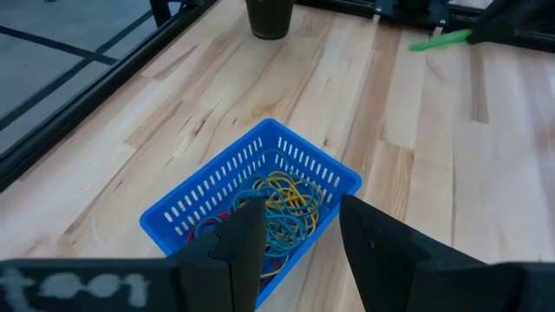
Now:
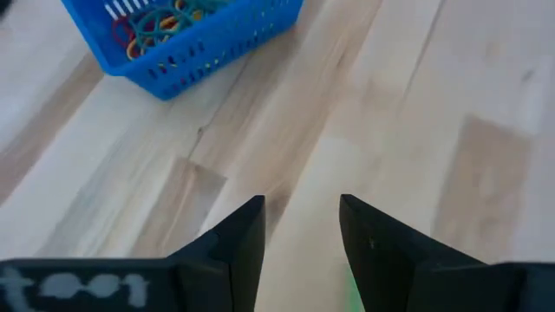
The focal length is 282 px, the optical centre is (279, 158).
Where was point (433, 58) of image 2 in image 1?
[463, 243]
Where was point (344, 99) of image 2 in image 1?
hidden
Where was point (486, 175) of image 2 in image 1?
out of view
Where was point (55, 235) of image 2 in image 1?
out of view
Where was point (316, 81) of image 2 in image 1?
hidden
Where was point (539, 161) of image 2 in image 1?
out of view
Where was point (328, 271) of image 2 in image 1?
out of view
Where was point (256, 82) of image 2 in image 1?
[323, 280]
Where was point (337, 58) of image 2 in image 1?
hidden
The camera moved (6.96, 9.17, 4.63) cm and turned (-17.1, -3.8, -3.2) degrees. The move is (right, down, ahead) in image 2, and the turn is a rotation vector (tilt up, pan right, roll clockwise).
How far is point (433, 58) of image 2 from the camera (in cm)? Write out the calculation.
In image 1: (463, 243)
Lens distortion: small
Corrected for the turn = (463, 243) rotated by (17.1, 3.8, 3.2) degrees = (478, 169)
Shift in y = 169 − 58 = 111 px
Pixels from centre = 169 − 158 = 11 px
Depth = (focal length × move down − pixels from centre × move ahead) ÷ shift = (282 × 9.17 − 11 × 4.63) ÷ 111 = (2585.94 − 50.93) ÷ 111 = 2535.01 ÷ 111 = 22.8 cm
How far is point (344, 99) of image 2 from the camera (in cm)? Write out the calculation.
In image 1: hidden, so can't triangulate
Depth by eye ≈ 21.1 cm
